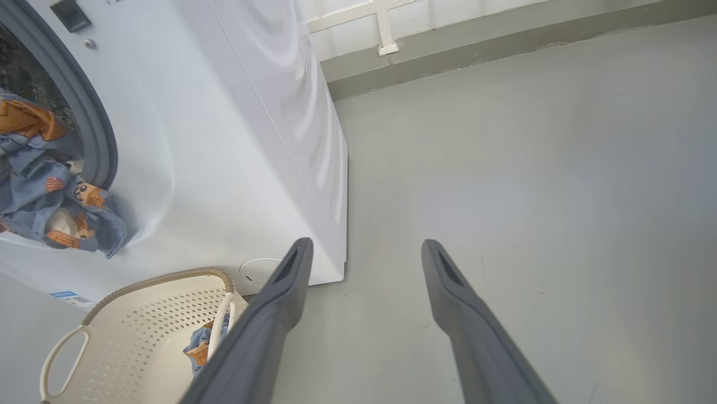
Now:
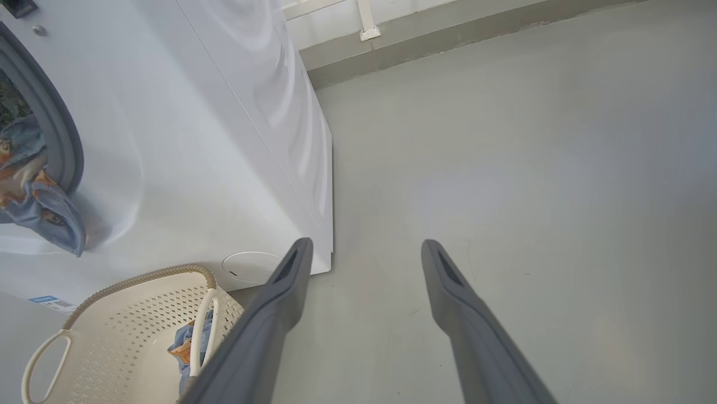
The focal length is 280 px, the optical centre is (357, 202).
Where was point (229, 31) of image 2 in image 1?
[262, 47]
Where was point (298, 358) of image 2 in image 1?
[308, 366]
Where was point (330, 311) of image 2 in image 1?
[341, 321]
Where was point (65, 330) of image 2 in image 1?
[84, 325]
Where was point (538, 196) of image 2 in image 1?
[553, 215]
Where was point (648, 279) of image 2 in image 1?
[663, 304]
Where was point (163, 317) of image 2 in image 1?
[178, 318]
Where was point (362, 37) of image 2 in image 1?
[380, 52]
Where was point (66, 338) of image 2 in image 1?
[84, 334]
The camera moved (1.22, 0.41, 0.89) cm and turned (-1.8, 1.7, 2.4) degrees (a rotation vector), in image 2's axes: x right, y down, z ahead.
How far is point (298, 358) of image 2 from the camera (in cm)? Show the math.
Same point in image 1: (308, 366)
Lens distortion: small
Corrected for the turn = (308, 366) rotated by (1.8, -1.7, -2.4) degrees = (307, 357)
Disparity in x = 307 - 298 = 9 px, too small to triangulate
Depth by eye ≈ 39.7 cm
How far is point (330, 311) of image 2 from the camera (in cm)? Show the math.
Same point in image 1: (341, 321)
Lens distortion: small
Corrected for the turn = (341, 321) rotated by (1.8, -1.7, -2.4) degrees = (338, 312)
Disparity in x = 338 - 330 = 8 px, too small to triangulate
Depth by eye ≈ 42.7 cm
